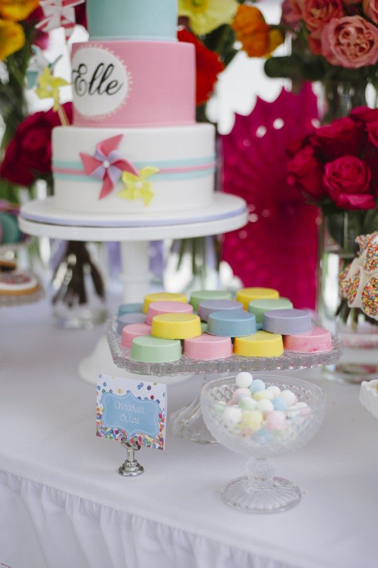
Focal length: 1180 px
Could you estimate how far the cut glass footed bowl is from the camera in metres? Approximately 1.09 metres.
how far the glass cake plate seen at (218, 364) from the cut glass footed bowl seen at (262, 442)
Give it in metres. Approximately 0.13 metres.
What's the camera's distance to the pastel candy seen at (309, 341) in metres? Approximately 1.23 metres.
